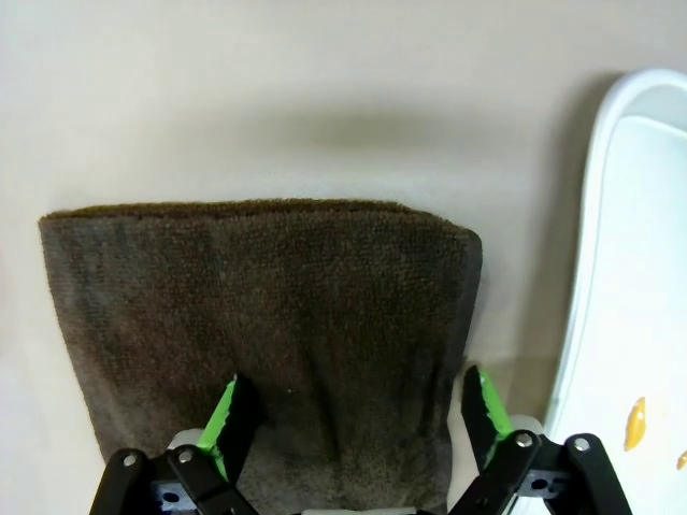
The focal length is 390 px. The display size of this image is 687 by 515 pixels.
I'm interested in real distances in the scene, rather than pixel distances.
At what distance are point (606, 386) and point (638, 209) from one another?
0.270ft

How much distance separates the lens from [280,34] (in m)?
0.13

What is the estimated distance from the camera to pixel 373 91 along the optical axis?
131 mm

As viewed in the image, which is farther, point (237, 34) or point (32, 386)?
point (32, 386)

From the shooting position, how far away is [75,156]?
0.13 m

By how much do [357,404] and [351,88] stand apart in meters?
0.12

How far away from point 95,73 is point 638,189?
231 mm

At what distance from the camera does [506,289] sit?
0.477 feet

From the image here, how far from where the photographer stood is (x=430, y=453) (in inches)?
5.97

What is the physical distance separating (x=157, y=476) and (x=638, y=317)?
19.4 centimetres

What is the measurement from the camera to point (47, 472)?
6.70 inches

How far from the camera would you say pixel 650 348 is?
5.71 inches

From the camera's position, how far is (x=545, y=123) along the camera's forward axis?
133mm

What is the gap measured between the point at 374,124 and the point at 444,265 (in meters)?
0.06

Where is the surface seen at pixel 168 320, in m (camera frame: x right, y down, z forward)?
(-0.067, 0.024, 0.140)

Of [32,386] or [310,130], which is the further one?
[32,386]

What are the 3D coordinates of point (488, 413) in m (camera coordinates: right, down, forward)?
(0.042, 0.045, 0.104)

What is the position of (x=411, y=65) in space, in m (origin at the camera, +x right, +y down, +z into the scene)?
(0.024, -0.069, 0.129)

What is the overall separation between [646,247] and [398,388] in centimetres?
12.5

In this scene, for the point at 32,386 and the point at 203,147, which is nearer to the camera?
the point at 203,147

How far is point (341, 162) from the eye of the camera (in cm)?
13.6
